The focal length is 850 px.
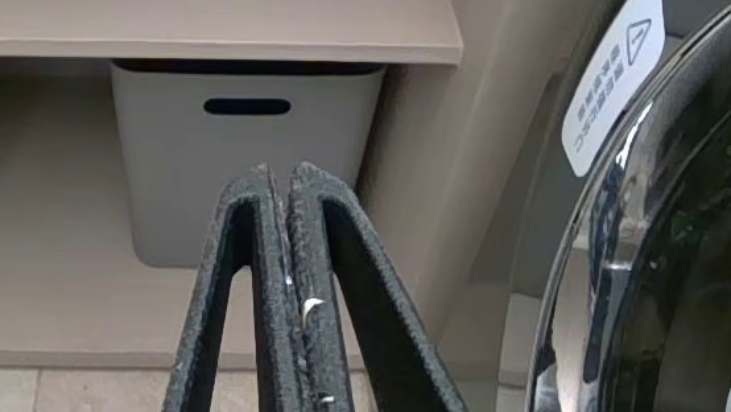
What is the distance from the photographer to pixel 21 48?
586 millimetres

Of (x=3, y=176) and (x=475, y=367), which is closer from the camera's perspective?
(x=475, y=367)

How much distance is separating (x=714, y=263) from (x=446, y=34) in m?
0.331

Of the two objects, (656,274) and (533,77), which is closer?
(656,274)

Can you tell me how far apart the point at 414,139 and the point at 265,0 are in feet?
0.614

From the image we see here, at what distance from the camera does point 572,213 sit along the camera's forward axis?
0.438 m

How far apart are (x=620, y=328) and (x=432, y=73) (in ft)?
1.111

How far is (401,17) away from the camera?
0.650 m

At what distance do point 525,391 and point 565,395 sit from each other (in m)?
0.034

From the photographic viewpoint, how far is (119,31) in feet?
1.960

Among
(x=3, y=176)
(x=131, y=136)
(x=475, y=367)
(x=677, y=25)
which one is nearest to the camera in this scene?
(x=677, y=25)

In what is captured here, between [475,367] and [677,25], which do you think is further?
[475,367]

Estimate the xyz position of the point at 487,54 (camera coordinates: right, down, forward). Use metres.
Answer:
(0.078, -0.100, 0.589)

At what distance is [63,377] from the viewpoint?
885mm

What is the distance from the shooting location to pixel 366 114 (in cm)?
80.7

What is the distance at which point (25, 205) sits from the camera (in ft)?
3.200

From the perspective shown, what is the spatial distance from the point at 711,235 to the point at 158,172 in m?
0.576

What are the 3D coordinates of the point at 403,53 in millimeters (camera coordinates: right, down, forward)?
(25, -110, 635)

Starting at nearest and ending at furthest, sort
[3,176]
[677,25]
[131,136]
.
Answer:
1. [677,25]
2. [131,136]
3. [3,176]

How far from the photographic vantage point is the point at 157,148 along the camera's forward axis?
31.42 inches

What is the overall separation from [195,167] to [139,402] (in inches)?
10.43

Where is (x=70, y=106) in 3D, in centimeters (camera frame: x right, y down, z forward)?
(-39.2, -13.4, 109.6)

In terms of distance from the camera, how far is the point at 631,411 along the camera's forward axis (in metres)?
0.409
